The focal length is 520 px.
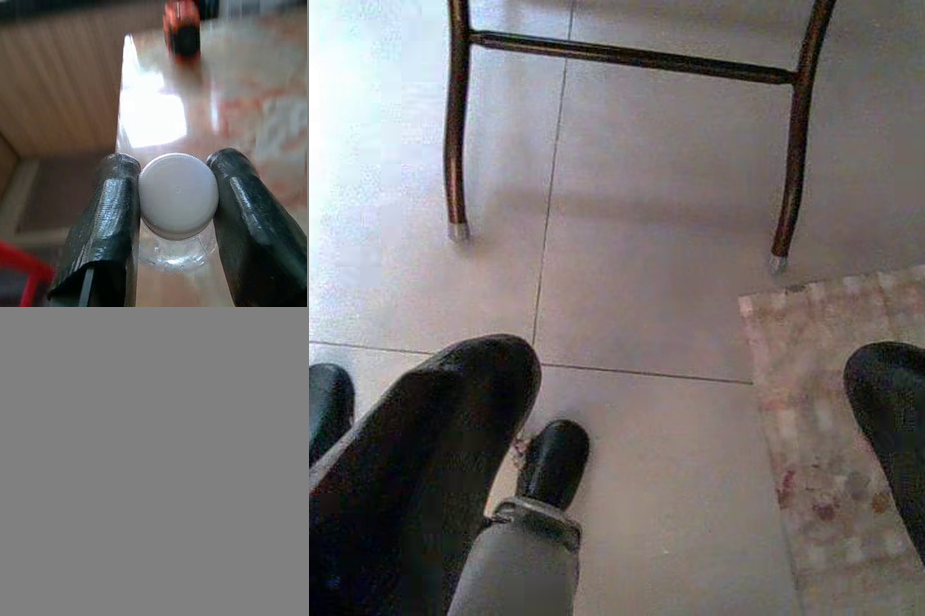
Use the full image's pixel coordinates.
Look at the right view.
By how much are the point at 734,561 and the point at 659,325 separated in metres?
0.306

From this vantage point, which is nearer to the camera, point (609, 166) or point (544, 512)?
point (544, 512)

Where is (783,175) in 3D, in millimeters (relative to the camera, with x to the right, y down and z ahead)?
(217, -173, 660)

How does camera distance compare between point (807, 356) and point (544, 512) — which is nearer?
point (544, 512)

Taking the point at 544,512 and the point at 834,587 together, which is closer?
the point at 544,512

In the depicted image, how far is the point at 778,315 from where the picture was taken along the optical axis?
25.63 inches

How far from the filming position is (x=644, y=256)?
653mm

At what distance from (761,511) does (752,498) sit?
20mm

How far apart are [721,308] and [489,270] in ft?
0.970

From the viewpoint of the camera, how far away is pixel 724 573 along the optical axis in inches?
24.77

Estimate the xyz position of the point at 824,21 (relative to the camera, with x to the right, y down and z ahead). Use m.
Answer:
(0.211, -0.293, 0.508)

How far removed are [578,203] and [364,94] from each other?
30.4cm

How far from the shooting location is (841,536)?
24.98 inches

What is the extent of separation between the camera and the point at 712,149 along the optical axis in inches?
25.88

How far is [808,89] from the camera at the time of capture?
1.801ft

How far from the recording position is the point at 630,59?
1.706 feet

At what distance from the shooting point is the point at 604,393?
2.094ft
